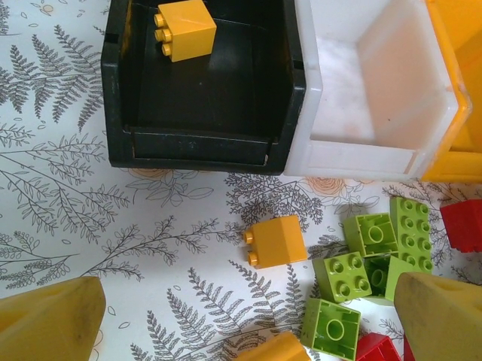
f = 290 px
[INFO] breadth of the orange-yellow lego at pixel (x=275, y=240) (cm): 4
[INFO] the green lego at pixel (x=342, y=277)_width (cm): 4
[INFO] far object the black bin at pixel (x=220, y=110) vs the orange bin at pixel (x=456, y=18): orange bin
